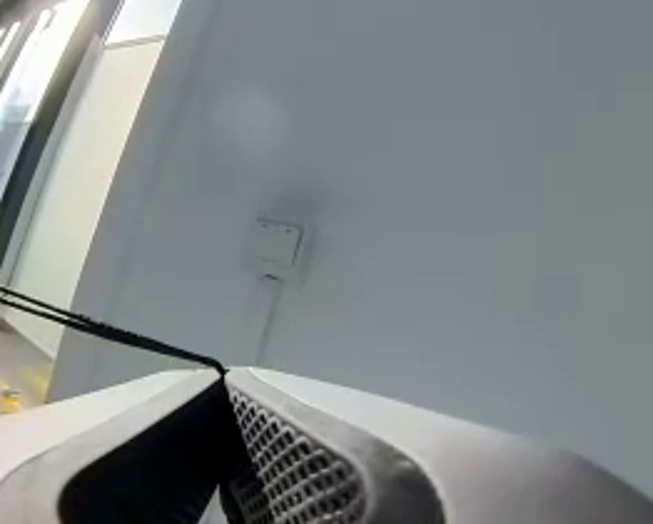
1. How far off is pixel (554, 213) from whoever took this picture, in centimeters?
Estimated at 46.1 cm.
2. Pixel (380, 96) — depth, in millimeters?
Looks like 539 mm.
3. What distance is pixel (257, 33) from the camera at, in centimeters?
Roughly 61.6 cm from the viewpoint.
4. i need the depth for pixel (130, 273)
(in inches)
23.8 in or so.
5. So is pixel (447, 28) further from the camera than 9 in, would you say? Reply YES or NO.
YES
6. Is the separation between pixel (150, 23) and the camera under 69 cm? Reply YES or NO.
NO
